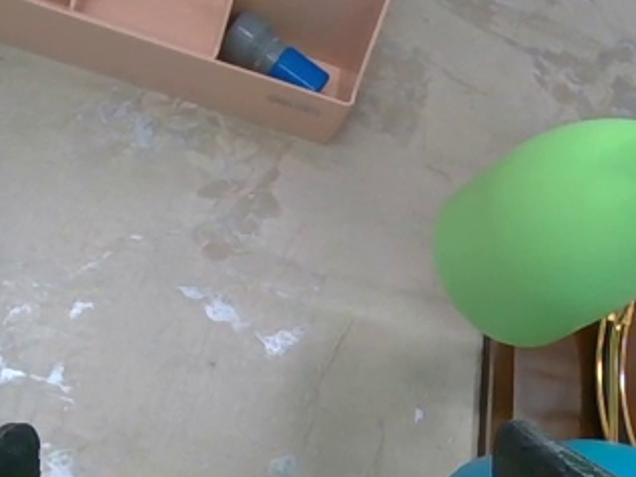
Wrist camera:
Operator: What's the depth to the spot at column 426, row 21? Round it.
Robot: 57 centimetres
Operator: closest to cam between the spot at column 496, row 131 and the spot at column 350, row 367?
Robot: The spot at column 350, row 367
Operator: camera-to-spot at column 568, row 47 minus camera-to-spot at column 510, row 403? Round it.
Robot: 16 centimetres
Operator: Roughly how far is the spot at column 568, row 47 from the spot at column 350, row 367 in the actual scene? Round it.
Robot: 32 centimetres
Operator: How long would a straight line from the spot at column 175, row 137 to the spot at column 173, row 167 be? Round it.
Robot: 2 centimetres
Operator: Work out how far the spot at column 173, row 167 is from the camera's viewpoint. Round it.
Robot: 45 centimetres
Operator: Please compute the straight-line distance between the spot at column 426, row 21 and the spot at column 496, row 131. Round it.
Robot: 10 centimetres
